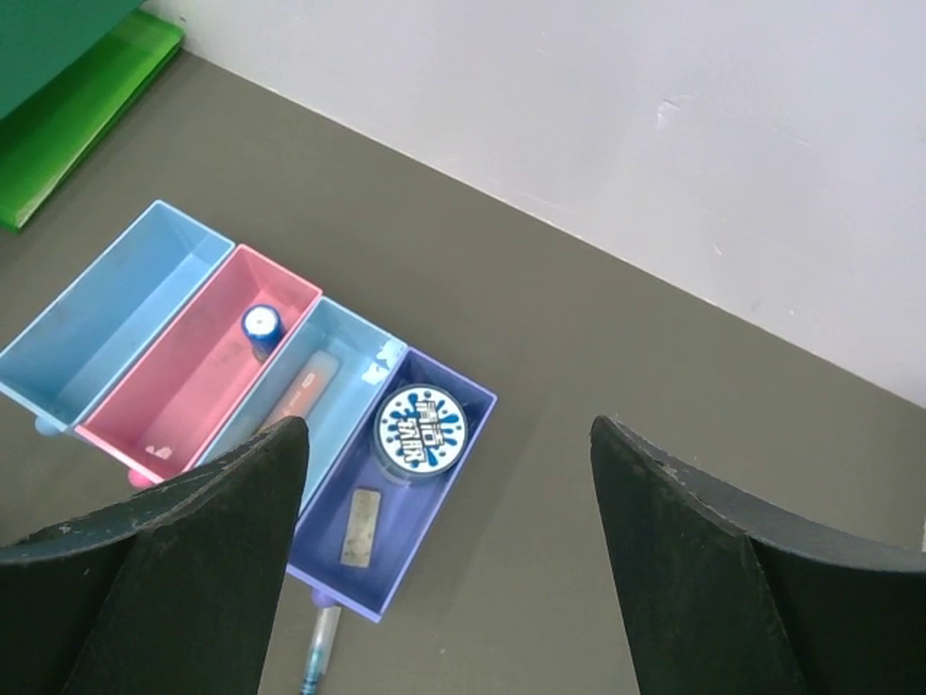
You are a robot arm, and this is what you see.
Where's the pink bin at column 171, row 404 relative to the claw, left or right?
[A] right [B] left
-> [B]
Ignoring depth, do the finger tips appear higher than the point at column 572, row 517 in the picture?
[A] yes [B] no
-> [A]
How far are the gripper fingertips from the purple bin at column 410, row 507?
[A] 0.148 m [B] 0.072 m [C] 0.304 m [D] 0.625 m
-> [C]
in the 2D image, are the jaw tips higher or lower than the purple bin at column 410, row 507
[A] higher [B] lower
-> [A]
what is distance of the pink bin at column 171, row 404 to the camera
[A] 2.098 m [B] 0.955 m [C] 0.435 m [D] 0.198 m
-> [C]
